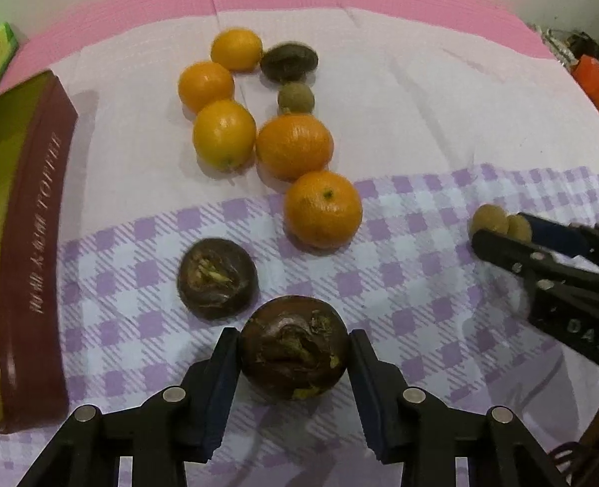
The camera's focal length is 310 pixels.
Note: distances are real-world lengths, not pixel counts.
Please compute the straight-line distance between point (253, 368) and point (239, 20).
About 12.1 inches

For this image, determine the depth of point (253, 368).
About 4.1 inches

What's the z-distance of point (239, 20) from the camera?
About 9.7 inches

